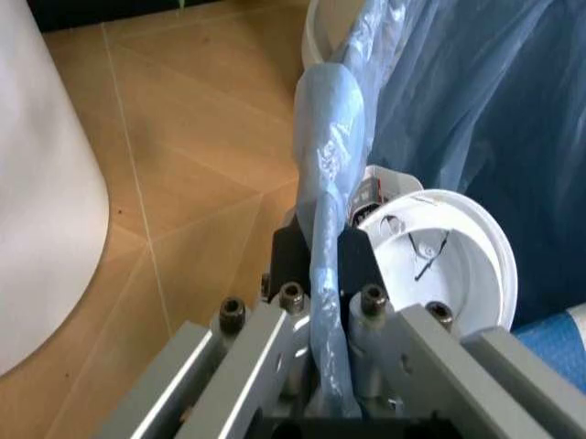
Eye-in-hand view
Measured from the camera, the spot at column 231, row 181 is 57 cm away.
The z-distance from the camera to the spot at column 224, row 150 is 59 cm.
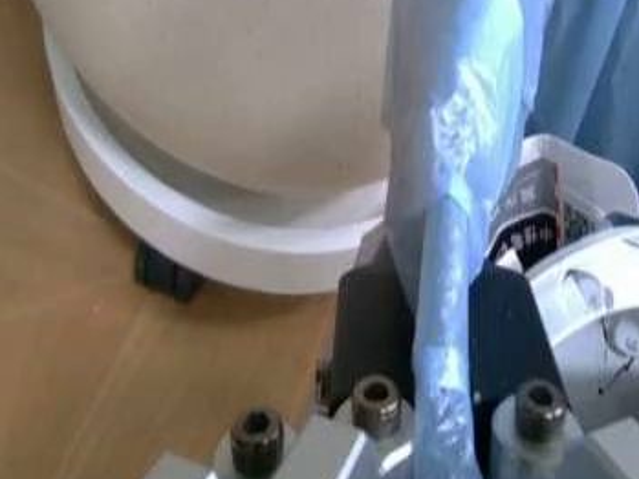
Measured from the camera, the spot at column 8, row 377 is 50 cm away.
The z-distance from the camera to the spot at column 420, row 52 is 12 cm.
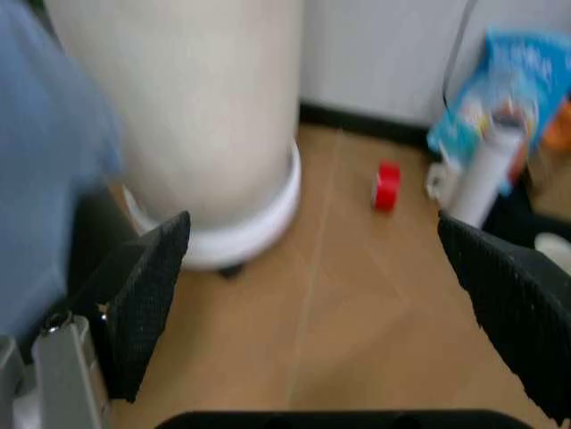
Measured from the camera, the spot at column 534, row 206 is 61 cm away.
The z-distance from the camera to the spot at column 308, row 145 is 96 cm.
